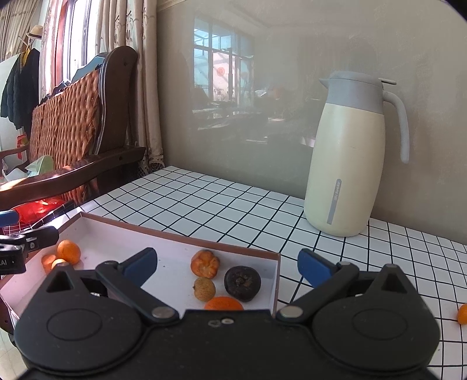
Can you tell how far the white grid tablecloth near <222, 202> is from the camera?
around 45.4 cm
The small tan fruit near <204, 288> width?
around 2.6 cm
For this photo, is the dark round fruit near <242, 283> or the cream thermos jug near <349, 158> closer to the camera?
the dark round fruit
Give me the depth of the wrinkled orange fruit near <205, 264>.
around 25.6 cm
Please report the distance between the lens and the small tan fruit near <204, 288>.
around 22.7 cm
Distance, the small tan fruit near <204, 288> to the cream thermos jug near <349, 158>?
around 26.8 cm
